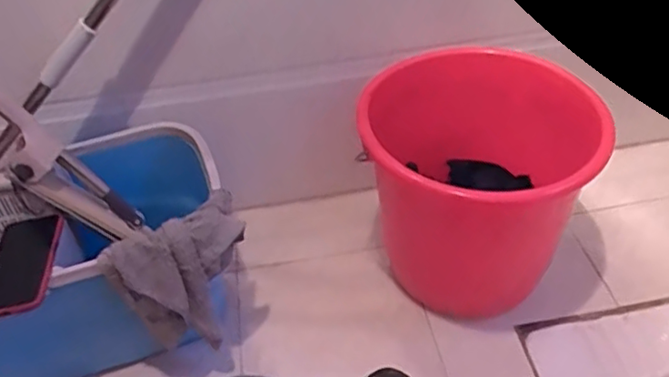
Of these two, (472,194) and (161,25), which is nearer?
(472,194)

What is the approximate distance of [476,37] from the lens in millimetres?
1056

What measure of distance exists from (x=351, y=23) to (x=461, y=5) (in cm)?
18.6

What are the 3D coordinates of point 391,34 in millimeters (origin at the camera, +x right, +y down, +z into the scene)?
(96, -261, 1026)

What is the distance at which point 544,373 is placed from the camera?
922mm

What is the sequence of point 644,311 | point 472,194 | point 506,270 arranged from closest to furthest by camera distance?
1. point 472,194
2. point 506,270
3. point 644,311

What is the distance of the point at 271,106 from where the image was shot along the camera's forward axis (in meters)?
1.08

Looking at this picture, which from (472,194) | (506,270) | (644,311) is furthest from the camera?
(644,311)

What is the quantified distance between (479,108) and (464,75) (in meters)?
0.08

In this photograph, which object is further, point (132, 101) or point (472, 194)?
point (132, 101)

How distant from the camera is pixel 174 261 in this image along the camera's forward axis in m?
0.80

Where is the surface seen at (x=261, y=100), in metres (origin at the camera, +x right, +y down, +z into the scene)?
(-0.130, -0.155, 1.071)

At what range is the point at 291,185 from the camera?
1.18 metres

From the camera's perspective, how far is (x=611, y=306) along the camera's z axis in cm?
100.0

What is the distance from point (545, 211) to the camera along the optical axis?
2.648 feet

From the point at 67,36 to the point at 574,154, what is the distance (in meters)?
0.83

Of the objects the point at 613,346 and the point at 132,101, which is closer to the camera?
the point at 613,346

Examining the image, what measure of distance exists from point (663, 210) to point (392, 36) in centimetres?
61.4

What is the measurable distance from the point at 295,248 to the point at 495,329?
0.39 metres

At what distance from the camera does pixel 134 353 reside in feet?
3.12

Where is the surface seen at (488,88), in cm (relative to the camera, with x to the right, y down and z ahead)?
(25.1, -16.2, 98.6)

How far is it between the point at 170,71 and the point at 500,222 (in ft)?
1.96

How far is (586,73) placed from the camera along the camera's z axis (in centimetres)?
117.1
